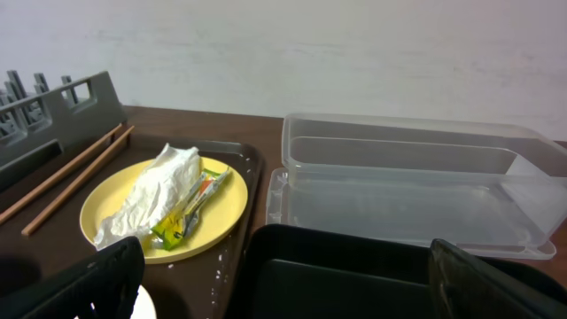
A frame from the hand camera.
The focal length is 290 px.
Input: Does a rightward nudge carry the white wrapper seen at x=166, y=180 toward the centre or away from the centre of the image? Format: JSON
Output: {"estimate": "toward the centre"}
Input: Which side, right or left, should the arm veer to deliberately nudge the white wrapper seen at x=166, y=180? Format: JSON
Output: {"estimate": "left"}
